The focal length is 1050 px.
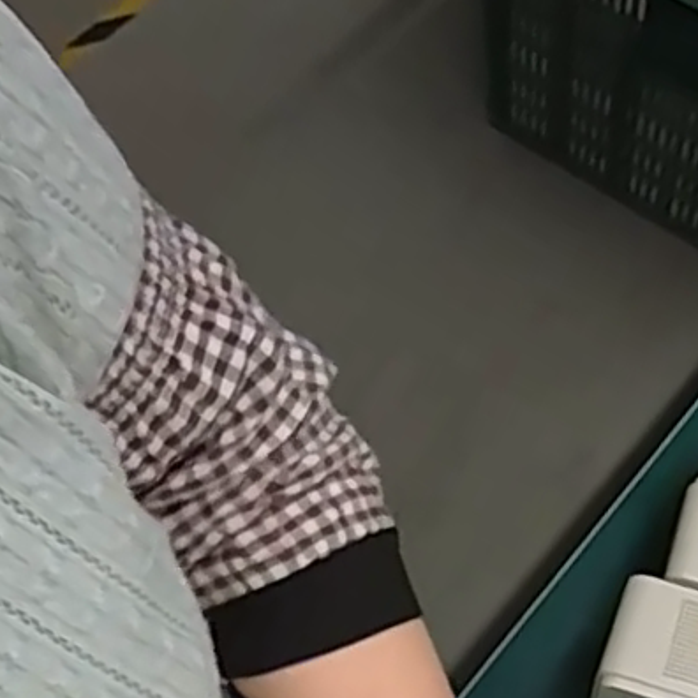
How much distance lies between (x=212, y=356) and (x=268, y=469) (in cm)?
4.9

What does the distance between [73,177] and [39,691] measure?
0.403 ft

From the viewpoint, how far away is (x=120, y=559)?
0.874 ft

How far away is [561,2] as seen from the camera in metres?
1.472

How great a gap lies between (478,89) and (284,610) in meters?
1.632

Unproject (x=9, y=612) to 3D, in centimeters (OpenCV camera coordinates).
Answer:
(-7.4, 5.9, 23.7)

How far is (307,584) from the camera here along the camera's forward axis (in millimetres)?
370

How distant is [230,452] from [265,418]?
0.052ft

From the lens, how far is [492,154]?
1.898 meters

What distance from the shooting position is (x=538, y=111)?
1.676m

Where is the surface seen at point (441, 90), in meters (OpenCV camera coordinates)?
(0.171, -0.456, 1.955)

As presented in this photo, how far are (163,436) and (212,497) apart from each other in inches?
1.52

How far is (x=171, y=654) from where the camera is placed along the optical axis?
0.921ft

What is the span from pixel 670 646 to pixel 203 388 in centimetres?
23.3

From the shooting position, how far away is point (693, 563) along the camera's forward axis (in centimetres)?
44.5

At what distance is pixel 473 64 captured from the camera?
6.200ft

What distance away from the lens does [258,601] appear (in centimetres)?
36.8

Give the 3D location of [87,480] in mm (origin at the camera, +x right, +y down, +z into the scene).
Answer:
(-61, 32, 256)
